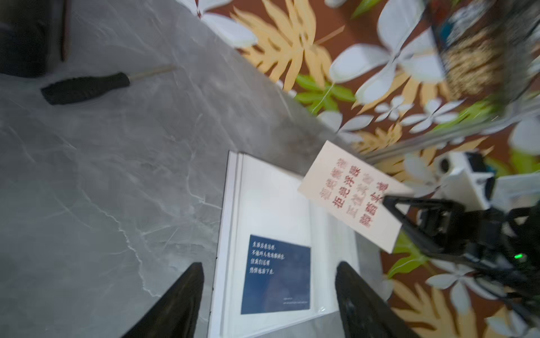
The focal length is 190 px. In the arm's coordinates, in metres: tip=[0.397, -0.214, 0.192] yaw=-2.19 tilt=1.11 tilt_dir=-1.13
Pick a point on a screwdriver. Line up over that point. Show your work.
Screwdriver: at (72, 90)
Going straight down, the gripper lands at: (157, 267)
Error right in the image ~ -0.114 m
Error up in the image ~ 0.146 m
Image right, in the arm's axes = (cos(yaw), sin(yaw)) = (cos(-2.19), sin(-2.19)) = (-0.580, -0.814)
Image up, in the arm's axes = (-sin(yaw), cos(yaw)) = (0.814, -0.580)
Move = error right * image right + error up * image up = -0.114 * (-0.580, -0.814) + 0.146 * (0.814, -0.580) = (0.185, 0.008) m
Goal = tip + move = (0.397, -0.214) + (0.185, 0.008) = (0.582, -0.206) m
Length of the move = sqrt(0.185**2 + 0.008**2) = 0.185 m
Already lined up (within 0.02 m)? 0.185 >= 0.02, so no
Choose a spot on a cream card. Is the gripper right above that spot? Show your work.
Cream card: at (344, 184)
Going straight down, the gripper lands at: (157, 267)
Error right in the image ~ 0.188 m
Error up in the image ~ 0.100 m
Image right, in the arm's axes = (cos(yaw), sin(yaw)) = (cos(-2.19), sin(-2.19)) = (-0.580, -0.814)
Image up, in the arm's axes = (-sin(yaw), cos(yaw)) = (0.814, -0.580)
Move = error right * image right + error up * image up = 0.188 * (-0.580, -0.814) + 0.100 * (0.814, -0.580) = (-0.028, -0.211) m
Goal = tip + move = (0.397, -0.214) + (-0.028, -0.211) = (0.369, -0.425) m
Length of the move = sqrt((-0.028)**2 + (-0.211)**2) = 0.213 m
Lined up (within 0.02 m)? 0.213 >= 0.02, so no
